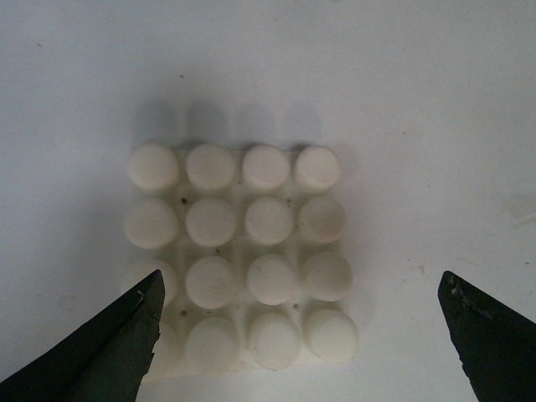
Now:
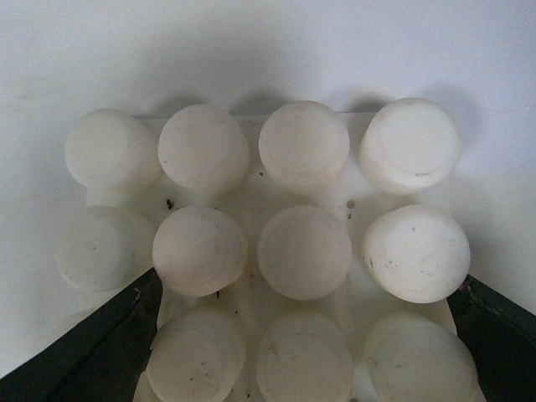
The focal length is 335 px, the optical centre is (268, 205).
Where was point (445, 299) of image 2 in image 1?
on the gripper
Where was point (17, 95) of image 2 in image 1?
out of view
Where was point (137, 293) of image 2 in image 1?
on the gripper
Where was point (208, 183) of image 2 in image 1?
moved
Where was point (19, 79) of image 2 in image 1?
out of view
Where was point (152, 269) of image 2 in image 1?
on the gripper
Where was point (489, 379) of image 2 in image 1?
on the gripper
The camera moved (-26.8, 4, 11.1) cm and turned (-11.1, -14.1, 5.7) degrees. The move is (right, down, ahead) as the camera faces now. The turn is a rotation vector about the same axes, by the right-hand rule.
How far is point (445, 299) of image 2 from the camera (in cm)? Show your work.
Match in image 1: it moves with the camera, so can't triangulate
Depth by eye ≈ 9.7 cm
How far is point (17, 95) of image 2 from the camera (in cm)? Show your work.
Match in image 1: out of view, so can't triangulate
Depth by eye ≈ 12.5 cm
